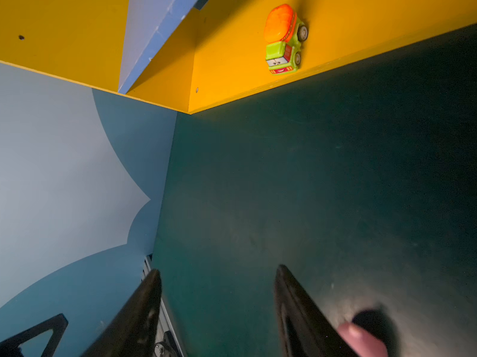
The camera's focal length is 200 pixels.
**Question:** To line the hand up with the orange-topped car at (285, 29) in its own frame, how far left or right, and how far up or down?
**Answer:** Right: 6.5 centimeters; up: 11.2 centimeters

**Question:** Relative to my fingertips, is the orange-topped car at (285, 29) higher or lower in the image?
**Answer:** Higher

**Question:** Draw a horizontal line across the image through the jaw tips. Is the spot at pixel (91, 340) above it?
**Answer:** No

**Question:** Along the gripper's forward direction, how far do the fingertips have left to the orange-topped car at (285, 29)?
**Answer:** 15.2 centimeters

